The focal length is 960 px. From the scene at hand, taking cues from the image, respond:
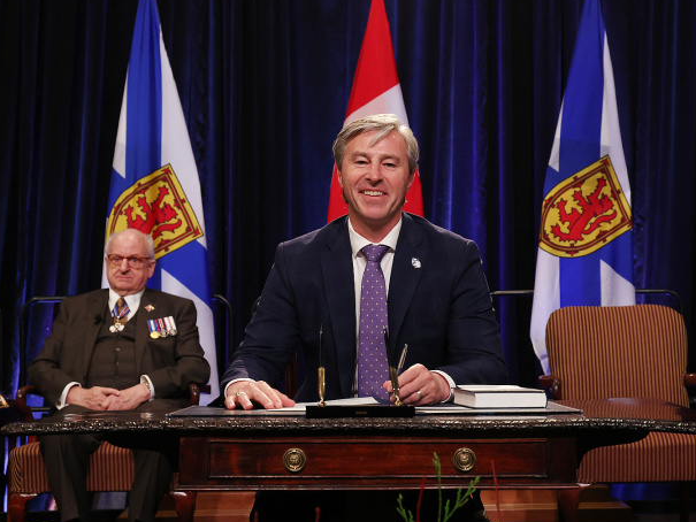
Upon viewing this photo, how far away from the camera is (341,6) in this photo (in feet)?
16.7

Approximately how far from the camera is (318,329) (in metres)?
2.30

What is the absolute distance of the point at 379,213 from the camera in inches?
91.0

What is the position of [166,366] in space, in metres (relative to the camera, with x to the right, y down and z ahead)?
(-0.73, 0.42, 3.80)

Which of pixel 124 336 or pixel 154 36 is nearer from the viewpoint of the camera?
pixel 124 336

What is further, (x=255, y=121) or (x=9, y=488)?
(x=255, y=121)

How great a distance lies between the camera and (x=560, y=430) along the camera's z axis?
5.26 feet

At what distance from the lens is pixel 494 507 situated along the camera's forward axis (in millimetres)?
4383

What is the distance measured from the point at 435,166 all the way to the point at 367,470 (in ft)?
11.2

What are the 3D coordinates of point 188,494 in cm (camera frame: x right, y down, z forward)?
(-61, 89, 357)

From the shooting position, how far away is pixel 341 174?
2407mm

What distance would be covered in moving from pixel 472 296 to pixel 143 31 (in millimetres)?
2922

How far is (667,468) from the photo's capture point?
3.59m

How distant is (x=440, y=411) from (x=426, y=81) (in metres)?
3.55

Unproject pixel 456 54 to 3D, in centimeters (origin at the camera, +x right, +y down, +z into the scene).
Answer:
(56, -107, 501)

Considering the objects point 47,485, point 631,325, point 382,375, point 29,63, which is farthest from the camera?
point 29,63

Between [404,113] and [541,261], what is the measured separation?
96 cm

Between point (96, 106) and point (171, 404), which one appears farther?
point (96, 106)

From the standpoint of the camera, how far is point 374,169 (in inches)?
90.7

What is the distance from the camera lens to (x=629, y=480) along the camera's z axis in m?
3.57

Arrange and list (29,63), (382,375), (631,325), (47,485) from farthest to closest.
1. (29,63)
2. (631,325)
3. (47,485)
4. (382,375)

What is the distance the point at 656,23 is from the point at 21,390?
3.57m

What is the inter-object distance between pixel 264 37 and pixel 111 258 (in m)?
1.70
